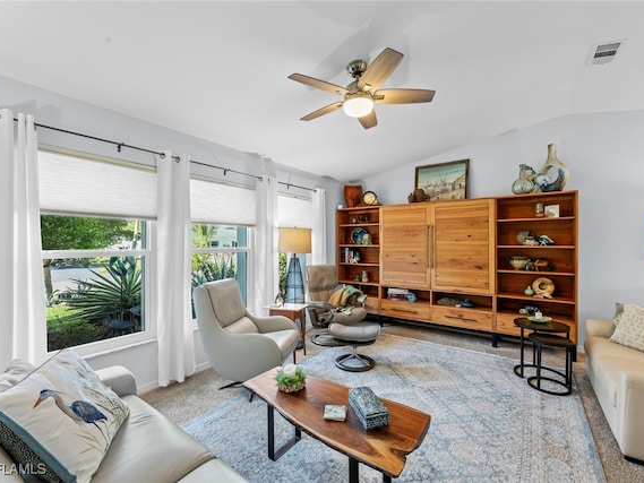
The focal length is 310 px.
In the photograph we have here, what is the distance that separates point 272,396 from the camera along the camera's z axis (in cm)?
179

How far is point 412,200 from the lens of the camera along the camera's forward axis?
4.55 meters

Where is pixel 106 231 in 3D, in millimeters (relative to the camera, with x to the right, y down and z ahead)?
(-1829, -88, 2666)

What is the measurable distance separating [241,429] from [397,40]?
113 inches

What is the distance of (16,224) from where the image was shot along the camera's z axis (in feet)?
6.80

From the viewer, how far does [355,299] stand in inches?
169

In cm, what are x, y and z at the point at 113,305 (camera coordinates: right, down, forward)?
(-185, 57, 278)

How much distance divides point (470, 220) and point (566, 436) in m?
2.52

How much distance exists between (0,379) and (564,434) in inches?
123

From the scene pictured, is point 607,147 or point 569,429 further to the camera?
point 607,147

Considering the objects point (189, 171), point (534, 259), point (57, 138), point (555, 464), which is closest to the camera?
point (555, 464)

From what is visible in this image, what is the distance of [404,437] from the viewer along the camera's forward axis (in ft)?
4.60

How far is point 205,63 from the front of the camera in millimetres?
2068

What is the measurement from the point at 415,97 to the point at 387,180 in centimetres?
298

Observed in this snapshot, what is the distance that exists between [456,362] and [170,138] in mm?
3705

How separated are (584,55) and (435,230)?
232 centimetres

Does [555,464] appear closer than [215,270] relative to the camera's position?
Yes

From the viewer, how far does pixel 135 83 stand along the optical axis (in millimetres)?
2211

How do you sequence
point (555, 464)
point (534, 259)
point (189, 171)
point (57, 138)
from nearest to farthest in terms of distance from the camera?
point (555, 464)
point (57, 138)
point (189, 171)
point (534, 259)

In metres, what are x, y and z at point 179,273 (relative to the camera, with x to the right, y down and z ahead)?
(-1.34, 0.30, 2.93)

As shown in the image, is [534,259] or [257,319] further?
[534,259]

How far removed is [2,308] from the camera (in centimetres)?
199

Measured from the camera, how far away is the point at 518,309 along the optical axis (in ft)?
12.9
